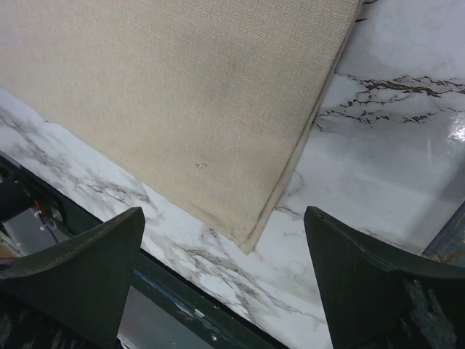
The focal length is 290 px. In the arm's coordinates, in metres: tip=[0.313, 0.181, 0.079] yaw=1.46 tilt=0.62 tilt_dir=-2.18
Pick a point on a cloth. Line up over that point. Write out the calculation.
Cloth: pixel (197, 94)
Going straight down, the gripper lands at: (275, 159)
Error right in the image ≈ -0.061 m
Error up in the image ≈ 0.036 m
Image right, in the arm's axes = (cos(yaw), sin(yaw)) = (cos(1.46), sin(1.46)) = (0.111, 0.994)
Image up, in the arm's axes = (-sin(yaw), cos(yaw)) = (-0.994, 0.111)
Move = error right * image right + error up * image up = -0.061 * (0.111, 0.994) + 0.036 * (-0.994, 0.111) = (-0.043, -0.057) m
Target = tip + move = (0.313, 0.181) + (-0.043, -0.057) = (0.270, 0.124) m
Distance to move = sqrt((-0.043)^2 + (-0.057)^2) = 0.071 m
Lined up already (within 0.02 m)? 0.071 >= 0.02, so no
